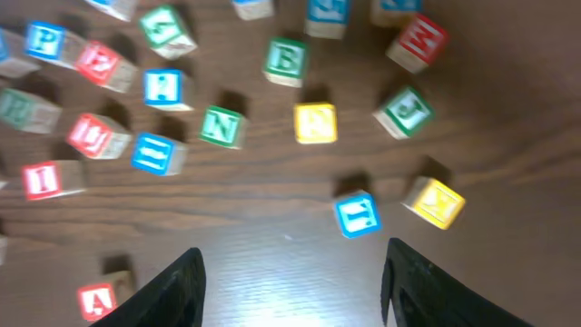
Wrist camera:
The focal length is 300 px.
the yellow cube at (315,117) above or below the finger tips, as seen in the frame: Above.
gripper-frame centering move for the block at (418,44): Right by 0.104 metres / up by 0.059 metres.
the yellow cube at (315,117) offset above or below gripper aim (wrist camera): Up by 0.004 metres.
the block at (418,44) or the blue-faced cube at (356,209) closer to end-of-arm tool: The blue-faced cube.
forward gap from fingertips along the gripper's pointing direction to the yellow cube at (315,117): 0.163 metres.
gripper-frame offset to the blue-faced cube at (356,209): Right by 0.055 metres / down by 0.063 metres / forward by 0.130 metres.
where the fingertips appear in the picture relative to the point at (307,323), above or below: Above.
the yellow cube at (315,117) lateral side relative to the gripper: Right.
